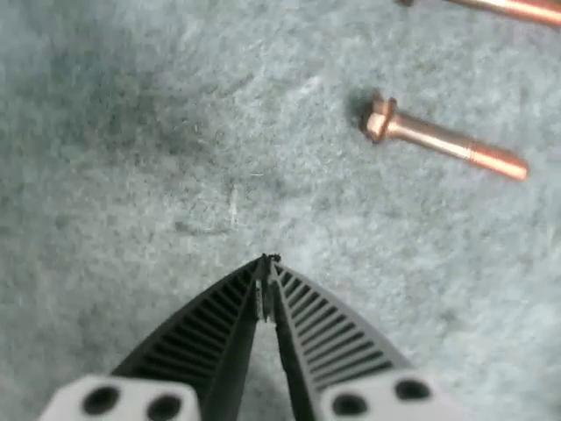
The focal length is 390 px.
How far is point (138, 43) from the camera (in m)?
0.176
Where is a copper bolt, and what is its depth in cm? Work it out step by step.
Pixel: (384, 123)
Opposite edges: (367, 115), (514, 155)
Apparent size = √((514 − 367)² + (155 − 115)²) = 152 px
Actual size ≈ 6.9 cm
Depth = focal length × actual size / apparent size = 390 × 6.9 / 152 = 17.7 cm
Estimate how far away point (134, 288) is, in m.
0.186
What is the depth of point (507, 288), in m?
0.183
